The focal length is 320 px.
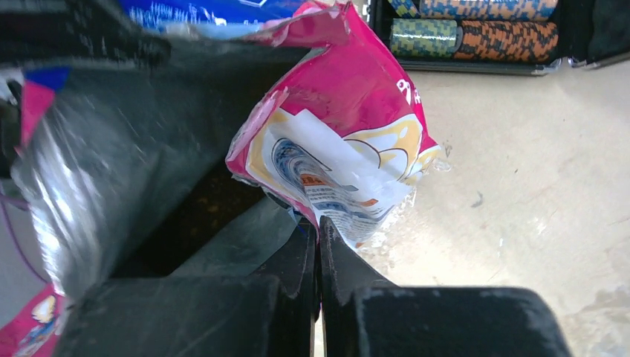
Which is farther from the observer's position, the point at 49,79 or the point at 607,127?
the point at 607,127

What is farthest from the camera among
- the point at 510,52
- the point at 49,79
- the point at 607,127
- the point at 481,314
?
the point at 607,127

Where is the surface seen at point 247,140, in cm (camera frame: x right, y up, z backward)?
(-2.5, 1.5, -11.0)

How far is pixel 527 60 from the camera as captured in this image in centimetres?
34.7

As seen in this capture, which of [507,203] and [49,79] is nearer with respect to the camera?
[49,79]

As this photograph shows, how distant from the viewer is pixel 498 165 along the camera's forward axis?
0.381 meters

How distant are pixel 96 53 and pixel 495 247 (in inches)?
16.27

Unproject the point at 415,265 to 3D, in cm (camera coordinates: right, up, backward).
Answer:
(11.5, -10.0, -39.3)

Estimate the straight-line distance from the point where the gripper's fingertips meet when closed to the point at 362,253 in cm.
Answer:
26.4

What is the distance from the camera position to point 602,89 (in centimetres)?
36.8

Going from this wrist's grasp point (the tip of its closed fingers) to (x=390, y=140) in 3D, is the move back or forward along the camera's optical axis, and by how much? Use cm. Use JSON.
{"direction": "back", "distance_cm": 2.6}

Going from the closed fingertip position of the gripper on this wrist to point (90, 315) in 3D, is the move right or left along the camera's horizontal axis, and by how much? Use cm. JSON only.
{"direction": "left", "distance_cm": 2.1}

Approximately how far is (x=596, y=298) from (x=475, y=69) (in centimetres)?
30.0

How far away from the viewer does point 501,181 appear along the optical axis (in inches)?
14.99

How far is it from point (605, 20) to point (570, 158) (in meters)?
0.144

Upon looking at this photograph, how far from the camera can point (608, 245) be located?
0.369 meters

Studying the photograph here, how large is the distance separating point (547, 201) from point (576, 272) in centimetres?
9.0

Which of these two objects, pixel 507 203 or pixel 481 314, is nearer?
pixel 481 314

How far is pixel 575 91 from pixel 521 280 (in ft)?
0.753

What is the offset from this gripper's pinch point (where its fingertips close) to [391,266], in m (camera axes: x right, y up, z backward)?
(0.089, -0.076, -0.248)

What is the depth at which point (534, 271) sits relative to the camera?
1.239 feet

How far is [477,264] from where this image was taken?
38.5 centimetres

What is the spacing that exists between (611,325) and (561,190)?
165mm

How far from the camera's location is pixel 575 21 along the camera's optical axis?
0.331m

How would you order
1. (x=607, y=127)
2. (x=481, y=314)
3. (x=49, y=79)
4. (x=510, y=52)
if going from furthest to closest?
(x=607, y=127) → (x=510, y=52) → (x=49, y=79) → (x=481, y=314)

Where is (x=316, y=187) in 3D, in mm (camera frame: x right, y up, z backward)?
(-2, -2, -128)

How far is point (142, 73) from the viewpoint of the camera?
0.382ft
